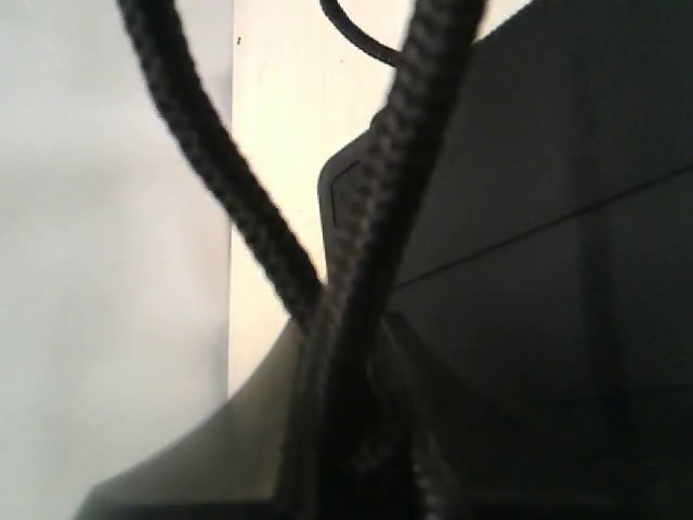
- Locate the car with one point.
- I can't find the car in this picture.
- How far off is the case at (541,217) from whoever took this picture? Tell me briefly.
- The case at (541,217) is at a depth of 12.3cm.
